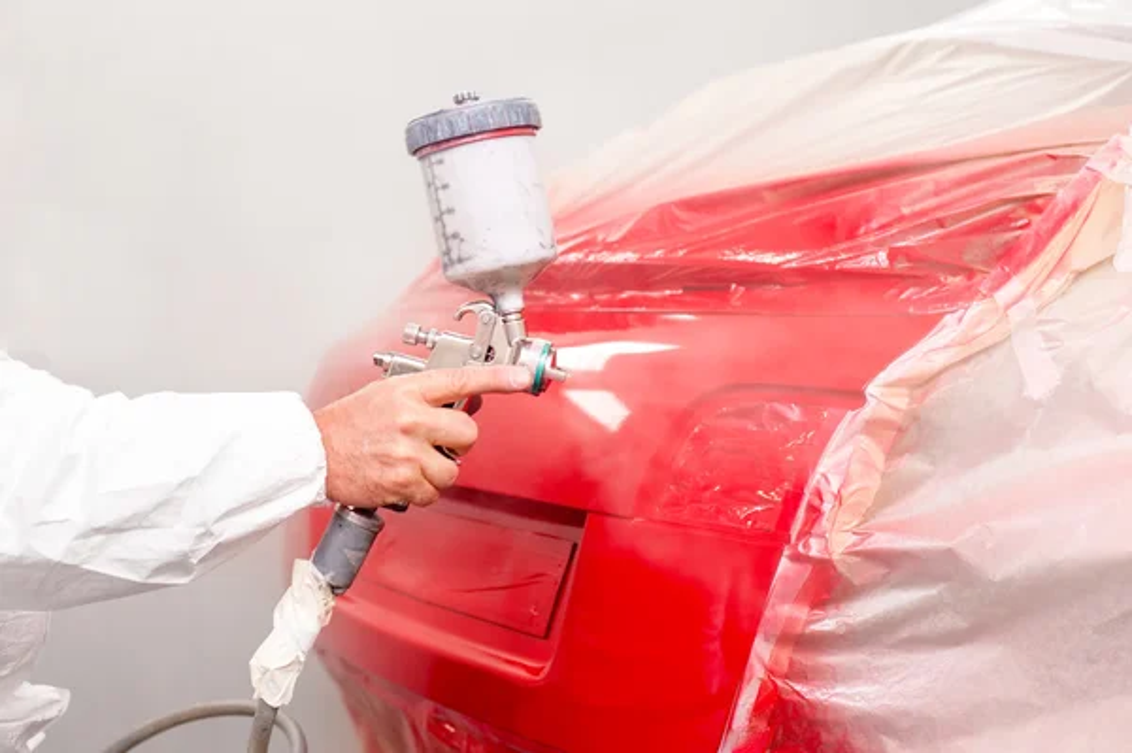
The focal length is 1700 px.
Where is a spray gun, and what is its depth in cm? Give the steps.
Location: (470, 259)
Endpoints: (338, 595), (519, 100)
Span in the image = √((519 - 338)² + (595 - 100)²) = 527 px
Real span ≈ 36.0 cm
Distance = focal length × real span / span in the image = 1700 × 36.0 / 527 = 116.1 cm
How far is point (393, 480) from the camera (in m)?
1.152
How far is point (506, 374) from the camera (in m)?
1.143
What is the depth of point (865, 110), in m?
1.428
